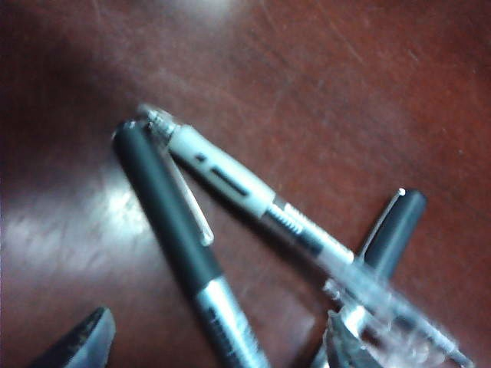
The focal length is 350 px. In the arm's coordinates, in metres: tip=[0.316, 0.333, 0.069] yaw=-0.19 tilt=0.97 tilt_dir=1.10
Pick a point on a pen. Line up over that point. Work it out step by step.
Pen: pixel (198, 274)
Where the gripper would land: (211, 318)
Error right in the image ≈ -0.005 m
Error up in the image ≈ 0.011 m
Image right, in the arm's axes = (cos(yaw), sin(yaw)) = (cos(-0.19), sin(-0.19)) = (0.982, -0.189)
Image up, in the arm's axes = (-sin(yaw), cos(yaw)) = (0.189, 0.982)
Move = error right * image right + error up * image up = -0.005 * (0.982, -0.189) + 0.011 * (0.189, 0.982) = (-0.003, 0.012) m
New position = tip + move = (0.316, 0.333) + (-0.003, 0.012) = (0.313, 0.345) m
Length of the move = sqrt((-0.003)^2 + 0.012^2) = 0.012 m
Lined up to begin with (within 0.02 m)? 0.012 < 0.02, so yes
